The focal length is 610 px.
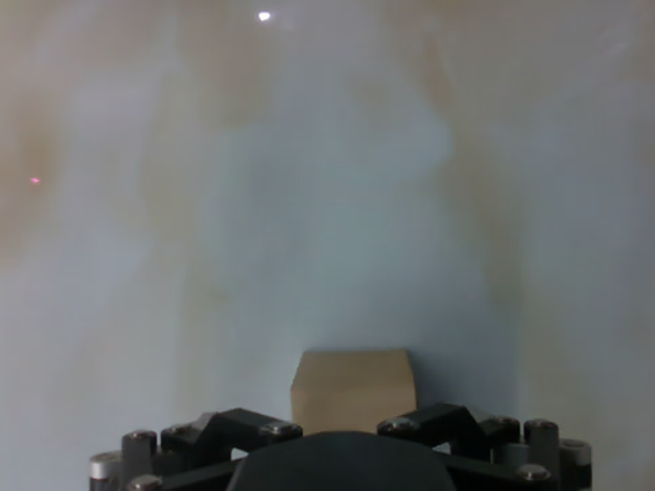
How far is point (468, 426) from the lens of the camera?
0.495 ft

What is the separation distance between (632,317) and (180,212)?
25.9cm

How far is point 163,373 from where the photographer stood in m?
0.353

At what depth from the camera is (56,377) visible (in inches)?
14.02

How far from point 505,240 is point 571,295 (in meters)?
0.048

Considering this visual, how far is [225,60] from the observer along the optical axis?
13.41 inches

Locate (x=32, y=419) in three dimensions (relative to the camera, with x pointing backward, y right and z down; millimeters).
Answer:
(-358, -167, 98)

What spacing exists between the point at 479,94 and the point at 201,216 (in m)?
0.168

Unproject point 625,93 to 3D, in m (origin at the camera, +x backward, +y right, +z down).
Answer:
(-0.333, 0.164, -0.083)

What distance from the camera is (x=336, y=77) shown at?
13.34 inches

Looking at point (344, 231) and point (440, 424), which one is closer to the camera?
point (440, 424)

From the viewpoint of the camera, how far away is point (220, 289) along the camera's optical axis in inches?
13.74

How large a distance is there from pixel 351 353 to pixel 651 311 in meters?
0.170

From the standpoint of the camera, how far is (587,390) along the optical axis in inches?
13.58

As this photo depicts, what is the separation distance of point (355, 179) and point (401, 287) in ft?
0.216

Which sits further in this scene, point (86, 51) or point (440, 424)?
point (86, 51)

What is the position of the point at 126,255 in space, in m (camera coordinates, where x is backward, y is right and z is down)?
(-0.350, -0.112, 0.006)

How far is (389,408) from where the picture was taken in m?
0.289

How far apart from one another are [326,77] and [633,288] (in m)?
0.208

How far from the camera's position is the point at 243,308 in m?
0.349
